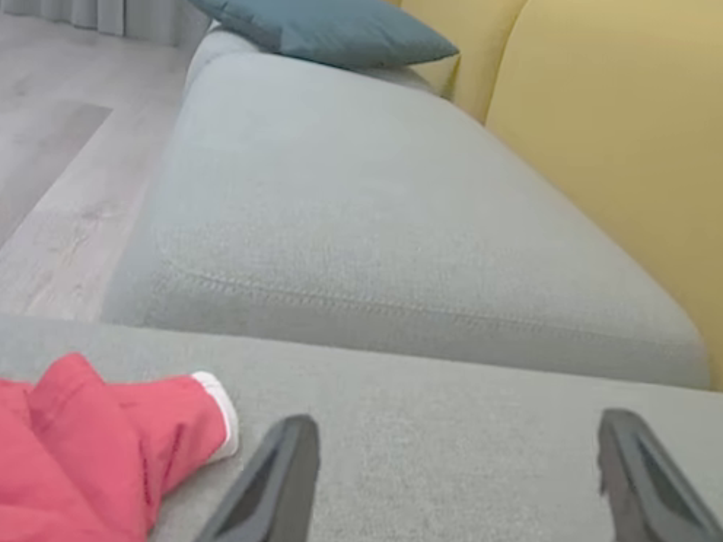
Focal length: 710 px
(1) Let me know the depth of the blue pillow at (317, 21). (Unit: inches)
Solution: 63.9 inches
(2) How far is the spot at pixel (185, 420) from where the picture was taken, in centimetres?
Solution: 27.8 centimetres
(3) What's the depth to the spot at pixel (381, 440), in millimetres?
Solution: 328 millimetres
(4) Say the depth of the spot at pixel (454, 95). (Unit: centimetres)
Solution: 183.5 centimetres
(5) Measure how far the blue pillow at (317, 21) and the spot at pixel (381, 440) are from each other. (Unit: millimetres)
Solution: 1434 millimetres
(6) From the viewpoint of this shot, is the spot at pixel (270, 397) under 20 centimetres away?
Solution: no
